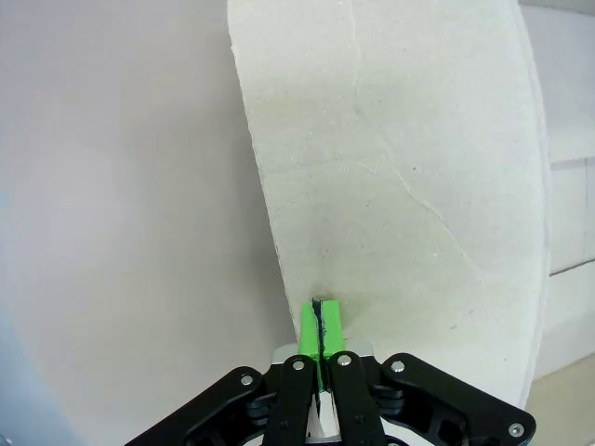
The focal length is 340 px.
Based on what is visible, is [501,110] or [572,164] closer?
[501,110]

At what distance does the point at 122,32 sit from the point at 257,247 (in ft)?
0.636

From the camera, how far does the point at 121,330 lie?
263mm

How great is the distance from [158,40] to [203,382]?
28.0 cm

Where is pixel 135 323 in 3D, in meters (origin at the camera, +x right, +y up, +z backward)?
(-0.138, -0.083, -0.260)

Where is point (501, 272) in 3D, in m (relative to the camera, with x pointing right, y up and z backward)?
(0.098, -0.022, -0.139)

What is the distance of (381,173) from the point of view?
0.441 ft

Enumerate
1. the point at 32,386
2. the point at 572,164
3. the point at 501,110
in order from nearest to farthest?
the point at 501,110 < the point at 572,164 < the point at 32,386

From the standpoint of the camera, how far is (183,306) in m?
0.251

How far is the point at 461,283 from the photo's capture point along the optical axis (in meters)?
0.142

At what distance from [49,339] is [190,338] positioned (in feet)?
0.588

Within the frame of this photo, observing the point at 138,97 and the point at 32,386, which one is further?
the point at 32,386

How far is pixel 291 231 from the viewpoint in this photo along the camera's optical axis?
0.146 metres

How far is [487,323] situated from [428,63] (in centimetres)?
12.6

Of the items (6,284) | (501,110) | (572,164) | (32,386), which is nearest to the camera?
(501,110)

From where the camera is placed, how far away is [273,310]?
0.811ft

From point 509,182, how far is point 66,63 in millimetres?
313

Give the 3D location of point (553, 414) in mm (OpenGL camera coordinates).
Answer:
(240, -175, -209)

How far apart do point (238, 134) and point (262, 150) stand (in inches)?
3.39

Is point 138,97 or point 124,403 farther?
point 124,403

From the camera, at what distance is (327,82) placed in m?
0.127

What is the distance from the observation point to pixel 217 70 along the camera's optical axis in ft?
0.670

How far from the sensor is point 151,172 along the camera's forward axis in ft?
0.737
